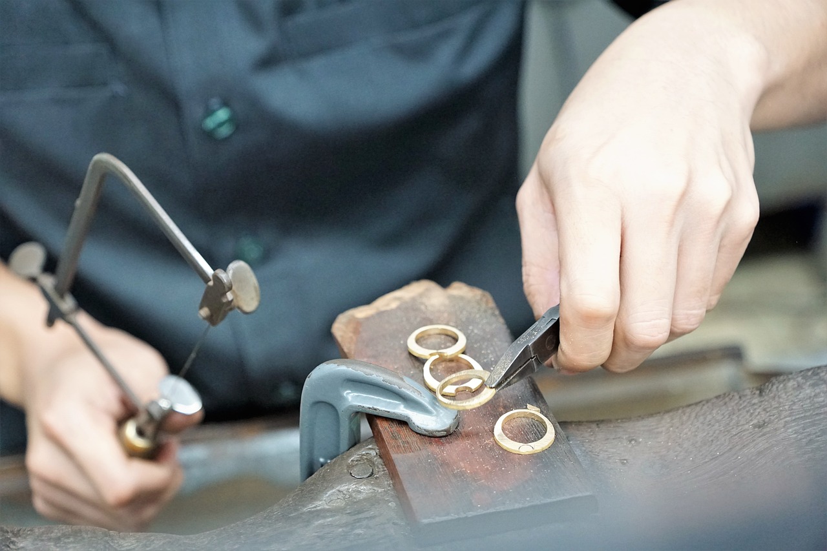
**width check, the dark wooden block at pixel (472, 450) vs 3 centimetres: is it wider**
yes

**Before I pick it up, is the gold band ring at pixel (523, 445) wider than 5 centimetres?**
no

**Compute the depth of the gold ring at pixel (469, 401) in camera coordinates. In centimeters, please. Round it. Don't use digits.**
forty-two centimetres

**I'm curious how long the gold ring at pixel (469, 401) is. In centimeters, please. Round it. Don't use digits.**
two centimetres

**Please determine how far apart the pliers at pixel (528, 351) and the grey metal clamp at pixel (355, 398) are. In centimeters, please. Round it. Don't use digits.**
seven centimetres

